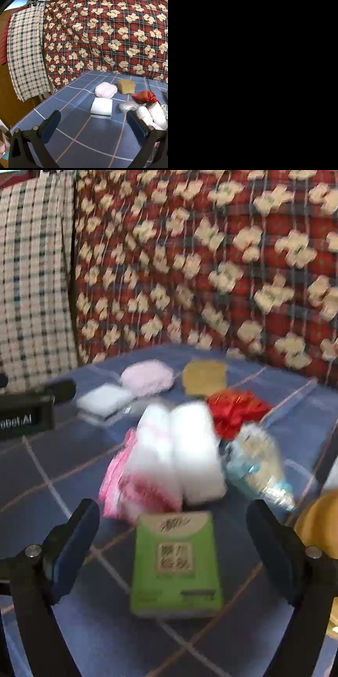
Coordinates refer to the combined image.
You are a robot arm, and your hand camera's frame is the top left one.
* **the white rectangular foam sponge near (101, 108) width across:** 2.1 inches
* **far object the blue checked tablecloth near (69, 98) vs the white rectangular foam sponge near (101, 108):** the blue checked tablecloth
